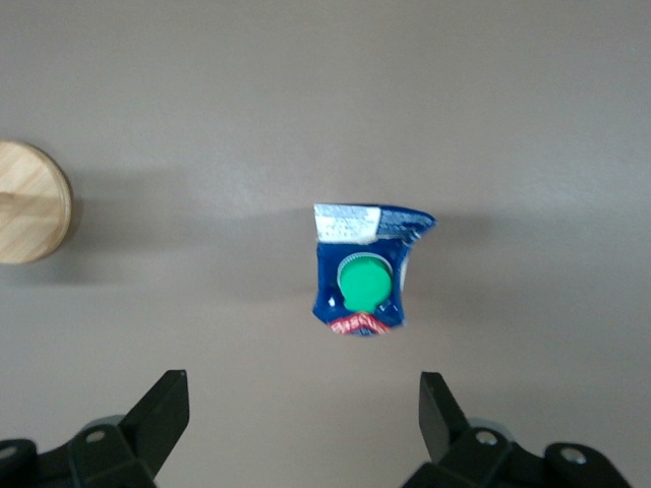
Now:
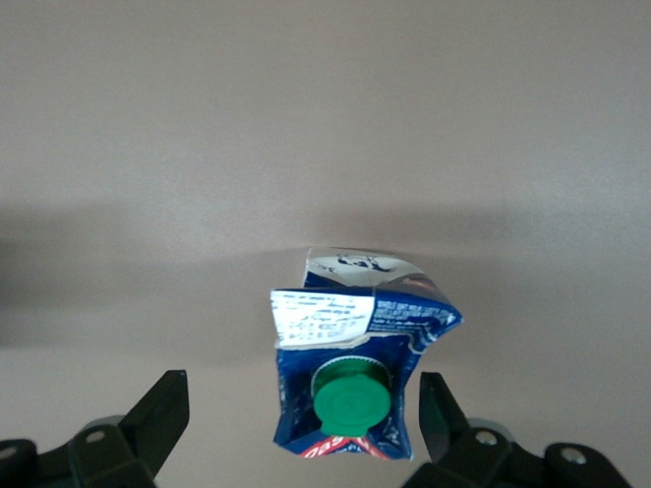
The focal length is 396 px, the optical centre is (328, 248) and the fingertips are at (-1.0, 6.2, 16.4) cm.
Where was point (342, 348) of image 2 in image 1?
[360, 245]
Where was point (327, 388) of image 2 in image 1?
[348, 273]
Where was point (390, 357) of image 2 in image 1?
[390, 254]
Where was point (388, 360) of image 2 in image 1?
[389, 256]
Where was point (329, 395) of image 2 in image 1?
[350, 278]
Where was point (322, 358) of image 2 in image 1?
[346, 252]
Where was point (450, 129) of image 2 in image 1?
[447, 111]
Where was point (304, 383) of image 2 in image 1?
[334, 269]
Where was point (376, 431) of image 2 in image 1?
[381, 307]
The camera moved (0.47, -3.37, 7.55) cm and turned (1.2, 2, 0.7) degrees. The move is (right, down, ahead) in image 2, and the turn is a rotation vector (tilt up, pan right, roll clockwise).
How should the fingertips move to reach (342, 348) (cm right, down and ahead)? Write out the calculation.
Match in image 1: (360, 245)
Lens distortion: small
Without the rotation = (360, 245) rotated by (-1.2, -2, -0.7) degrees = (346, 253)
Parallax in y = 253 - 348 = -95 px
Pixels from centre = 253 - 248 = 5 px
Depth = (focal length × move down - pixels from centre × move ahead) / parallax = (396 × (-3.37) - 5 × 7.55) / (-95) = (-1334.52 - 37.75) / (-95) = -1372.27 / (-95) = 14.4 cm
Right of the camera = (x - centre x) × depth / focal length = (342 - 328) × 14.4 / 396 = 0.5 cm
Down from the camera = (y - centre y) × depth / focal length = (348 - 248) × 14.4 / 396 = 3.6 cm
Offset = (right, down, depth) - fingertips = (0.5, 3.6, 14.4) - (-1.0, 6.2, 16.4) = (1.5, -2.6, -2.0) cm
Between the fingers? no
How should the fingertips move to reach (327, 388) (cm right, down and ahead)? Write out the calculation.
Match in image 1: (348, 273)
Lens distortion: small
Without the rotation = (348, 273) rotated by (-1.2, -2, -0.7) degrees = (335, 281)
Parallax in y = 281 - 388 = -107 px
Pixels from centre = 281 - 248 = 33 px
Depth = (focal length × move down - pixels from centre × move ahead) / parallax = (396 × (-3.37) - 33 × 7.55) / (-107) = (-1334.52 - 249.15) / (-107) = -1583.67 / (-107) = 14.8 cm
Right of the camera = (x - centre x) × depth / focal length = (327 - 328) × 14.8 / 396 = 0.0 cm
Down from the camera = (y - centre y) × depth / focal length = (388 - 248) × 14.8 / 396 = 5.2 cm
Offset = (right, down, depth) - fingertips = (0.0, 5.2, 14.8) - (-1.0, 6.2, 16.4) = (1.0, -1.0, -1.6) cm
Between the fingers? maybe
